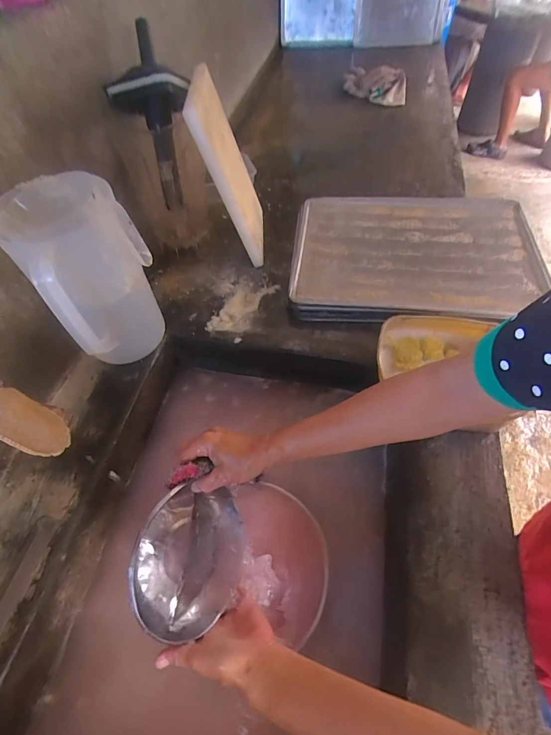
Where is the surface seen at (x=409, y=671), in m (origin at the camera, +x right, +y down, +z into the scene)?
(0.142, 0.322, 0.386)

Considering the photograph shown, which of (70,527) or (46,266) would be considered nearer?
(46,266)

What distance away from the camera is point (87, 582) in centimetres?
52.4

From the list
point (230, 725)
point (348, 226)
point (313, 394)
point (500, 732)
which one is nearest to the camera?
point (500, 732)

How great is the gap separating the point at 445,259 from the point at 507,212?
201 mm

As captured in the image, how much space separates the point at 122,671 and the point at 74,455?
291mm

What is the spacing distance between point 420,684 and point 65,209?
726 millimetres

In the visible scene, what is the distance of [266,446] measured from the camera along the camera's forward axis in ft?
1.347

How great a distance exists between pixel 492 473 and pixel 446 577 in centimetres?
15.5

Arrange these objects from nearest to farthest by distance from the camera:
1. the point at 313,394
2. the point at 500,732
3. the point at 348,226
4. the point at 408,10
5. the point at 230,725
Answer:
the point at 500,732 < the point at 230,725 < the point at 313,394 < the point at 348,226 < the point at 408,10

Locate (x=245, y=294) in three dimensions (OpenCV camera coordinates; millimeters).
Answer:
(-59, -144, 718)

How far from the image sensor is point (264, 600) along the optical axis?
18.71 inches

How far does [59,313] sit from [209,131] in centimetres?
38.3

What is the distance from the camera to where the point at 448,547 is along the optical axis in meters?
0.447

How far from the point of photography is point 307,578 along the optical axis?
0.524m

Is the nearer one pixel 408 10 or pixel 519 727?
pixel 519 727

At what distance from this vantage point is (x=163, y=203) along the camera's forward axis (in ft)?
2.310

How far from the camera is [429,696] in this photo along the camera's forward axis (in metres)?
0.373

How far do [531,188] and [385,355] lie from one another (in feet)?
7.513

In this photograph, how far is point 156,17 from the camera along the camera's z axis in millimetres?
819

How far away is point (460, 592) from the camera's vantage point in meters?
0.422

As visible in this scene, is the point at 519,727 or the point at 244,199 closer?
the point at 519,727

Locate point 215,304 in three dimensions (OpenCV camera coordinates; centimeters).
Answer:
(-11.6, -12.2, 70.3)
